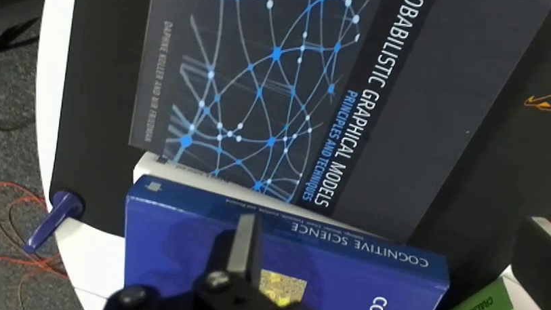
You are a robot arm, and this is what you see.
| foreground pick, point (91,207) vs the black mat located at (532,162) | The black mat located at (532,162) |
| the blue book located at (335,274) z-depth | 36.3 cm |
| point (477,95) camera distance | 30.4 cm |
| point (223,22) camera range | 31.2 cm |
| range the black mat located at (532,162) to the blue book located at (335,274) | 18.4 cm |
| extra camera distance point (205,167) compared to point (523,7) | 9.5 cm |
